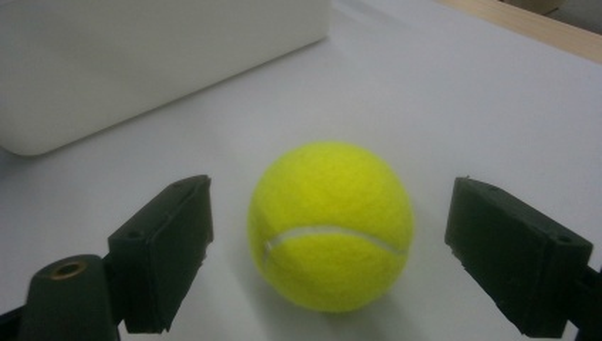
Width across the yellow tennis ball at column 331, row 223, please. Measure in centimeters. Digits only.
6
